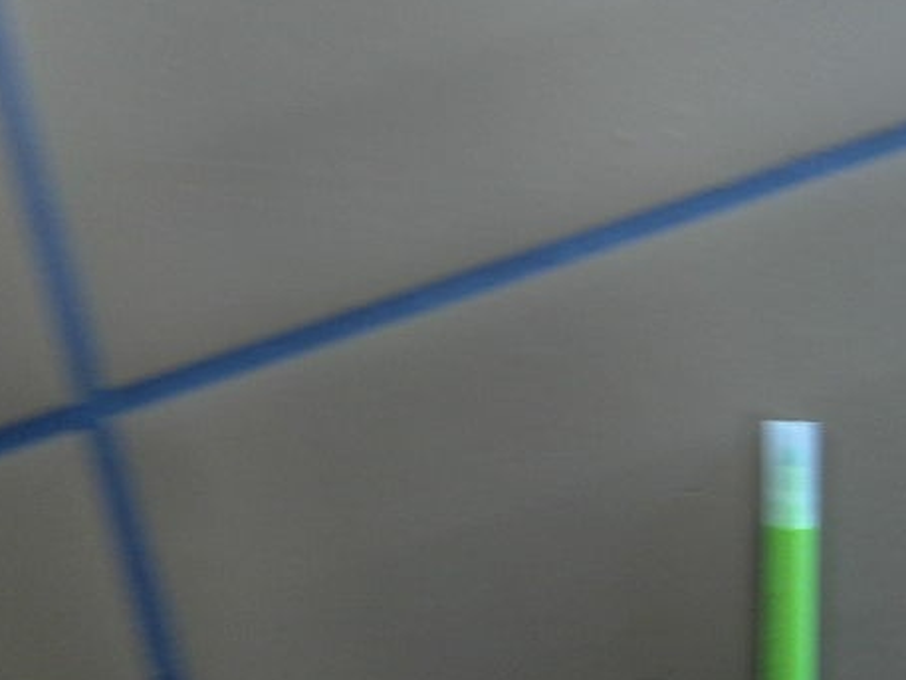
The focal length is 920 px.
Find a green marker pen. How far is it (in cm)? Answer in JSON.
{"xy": [790, 611], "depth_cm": 32.9}
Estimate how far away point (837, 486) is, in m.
0.333
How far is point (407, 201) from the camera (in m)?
0.339
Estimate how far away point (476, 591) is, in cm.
32.7
